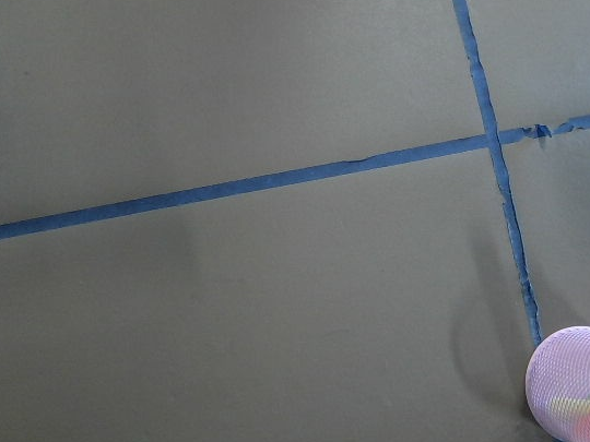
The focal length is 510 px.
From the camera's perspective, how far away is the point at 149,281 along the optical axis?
14.09 inches

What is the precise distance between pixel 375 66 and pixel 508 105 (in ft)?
0.34

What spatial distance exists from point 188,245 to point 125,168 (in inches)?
2.81

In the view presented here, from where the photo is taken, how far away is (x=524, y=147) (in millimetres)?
368

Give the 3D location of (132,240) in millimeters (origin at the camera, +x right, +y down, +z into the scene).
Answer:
(-114, 14, 361)

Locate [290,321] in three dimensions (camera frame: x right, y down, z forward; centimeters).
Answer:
(-0.3, 7.0, 35.5)

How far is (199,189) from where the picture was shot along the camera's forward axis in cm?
36.5

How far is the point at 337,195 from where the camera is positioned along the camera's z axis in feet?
1.20

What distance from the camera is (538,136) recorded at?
369 millimetres

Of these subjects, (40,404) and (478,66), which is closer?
(40,404)

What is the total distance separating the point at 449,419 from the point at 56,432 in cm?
27.0

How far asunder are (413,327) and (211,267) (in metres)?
0.15

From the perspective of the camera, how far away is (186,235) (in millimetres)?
361

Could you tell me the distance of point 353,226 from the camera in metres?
0.36

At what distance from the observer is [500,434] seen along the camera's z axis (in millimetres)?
347

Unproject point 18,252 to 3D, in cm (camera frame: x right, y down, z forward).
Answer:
(-19.4, 2.2, 36.0)

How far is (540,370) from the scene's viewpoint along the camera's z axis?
339 millimetres

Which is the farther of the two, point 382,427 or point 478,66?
point 478,66

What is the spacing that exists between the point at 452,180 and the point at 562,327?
0.13 m
